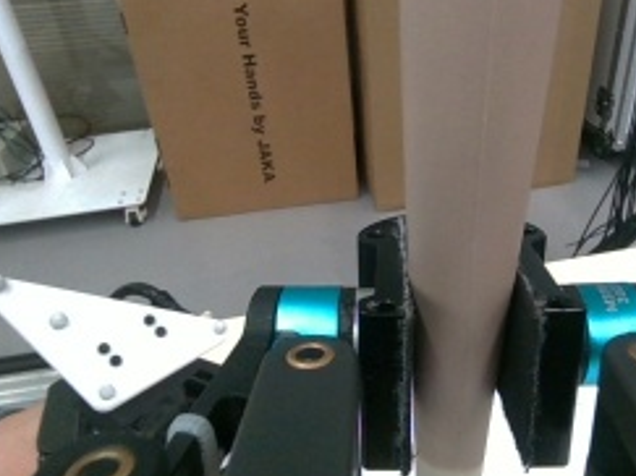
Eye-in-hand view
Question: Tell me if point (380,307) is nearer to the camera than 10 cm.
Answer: yes

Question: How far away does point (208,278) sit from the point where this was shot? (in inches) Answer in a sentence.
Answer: Point (208,278) has a depth from the camera of 67.3 in.

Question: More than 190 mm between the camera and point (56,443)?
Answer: yes

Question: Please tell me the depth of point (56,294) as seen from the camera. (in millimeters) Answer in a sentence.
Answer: From where the picture was taken, point (56,294) is about 250 mm away.

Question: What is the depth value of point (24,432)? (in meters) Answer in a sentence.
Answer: From where the picture was taken, point (24,432) is about 0.323 m away.

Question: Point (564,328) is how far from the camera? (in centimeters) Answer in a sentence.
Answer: In camera coordinates, point (564,328) has a depth of 7.5 cm.

